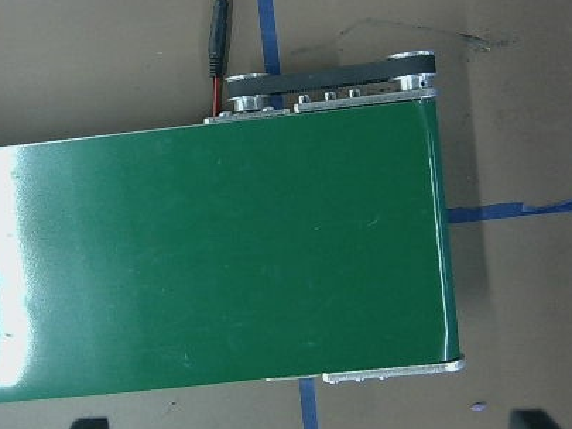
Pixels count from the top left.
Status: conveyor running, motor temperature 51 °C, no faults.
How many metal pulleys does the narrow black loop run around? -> It runs around two pulleys.
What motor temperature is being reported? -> 51 °C
How far into the scene is point <0, 299>, counting from the camera? Report lengths in inches. A rough figure will do. -> Looks like 15 inches.
Depth to the belt at <127, 273>, please. Report lengths in inches. A rough figure will do. -> About 15 inches from the camera.
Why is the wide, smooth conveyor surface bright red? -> The wide, smooth surface is actually green, not red.
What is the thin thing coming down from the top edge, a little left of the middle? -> A power cable with a connector
Pick the nearer of point <14, 294> and point <514, 292>. -> Point <14, 294> is the nearer one.
